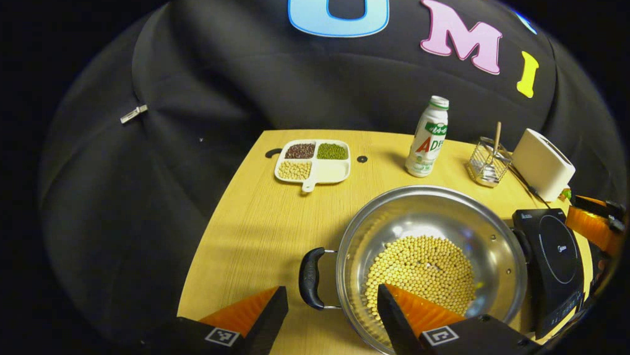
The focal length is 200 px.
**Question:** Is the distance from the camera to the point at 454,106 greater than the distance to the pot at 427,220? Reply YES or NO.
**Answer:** YES

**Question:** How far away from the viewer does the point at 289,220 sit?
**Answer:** 32.0 cm

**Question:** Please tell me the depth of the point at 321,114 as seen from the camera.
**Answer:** 60.2 cm

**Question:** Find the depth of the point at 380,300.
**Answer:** 11.1 cm

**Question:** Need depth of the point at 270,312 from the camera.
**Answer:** 8.9 cm

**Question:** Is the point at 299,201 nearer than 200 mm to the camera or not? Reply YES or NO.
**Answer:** NO

